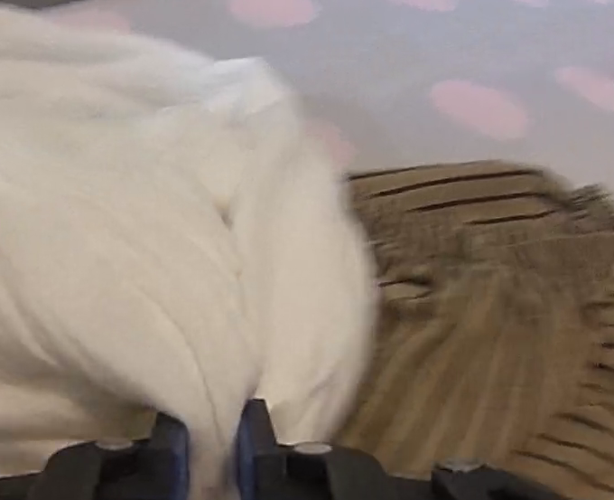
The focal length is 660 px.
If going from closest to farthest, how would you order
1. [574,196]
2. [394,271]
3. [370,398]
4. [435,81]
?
1. [370,398]
2. [394,271]
3. [574,196]
4. [435,81]

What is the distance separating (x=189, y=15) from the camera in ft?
1.519

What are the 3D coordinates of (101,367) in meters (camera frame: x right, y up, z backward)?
(-0.045, -0.026, -0.144)

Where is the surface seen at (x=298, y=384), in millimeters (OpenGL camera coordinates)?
(-2, -37, -183)

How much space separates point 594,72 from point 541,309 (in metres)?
0.360

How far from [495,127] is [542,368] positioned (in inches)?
8.65

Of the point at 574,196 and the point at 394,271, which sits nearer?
the point at 394,271

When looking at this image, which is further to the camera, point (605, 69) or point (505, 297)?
point (605, 69)

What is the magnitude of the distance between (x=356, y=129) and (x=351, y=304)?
180 mm

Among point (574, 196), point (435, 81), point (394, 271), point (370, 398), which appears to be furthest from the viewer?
point (435, 81)

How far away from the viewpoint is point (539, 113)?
0.456m

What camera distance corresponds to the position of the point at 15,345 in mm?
144

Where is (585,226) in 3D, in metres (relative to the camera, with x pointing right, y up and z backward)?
(0.138, 0.012, -0.314)

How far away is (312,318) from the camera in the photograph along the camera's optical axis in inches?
8.59

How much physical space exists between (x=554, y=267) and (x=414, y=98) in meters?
0.182

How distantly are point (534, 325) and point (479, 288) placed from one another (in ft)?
0.089

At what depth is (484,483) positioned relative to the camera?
87 millimetres

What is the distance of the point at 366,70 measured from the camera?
446 mm

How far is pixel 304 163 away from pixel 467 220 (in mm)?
88

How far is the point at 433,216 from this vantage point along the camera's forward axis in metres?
0.303

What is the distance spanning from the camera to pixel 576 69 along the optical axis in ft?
1.743

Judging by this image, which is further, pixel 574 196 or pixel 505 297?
pixel 574 196

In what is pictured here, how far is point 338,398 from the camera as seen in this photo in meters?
0.210
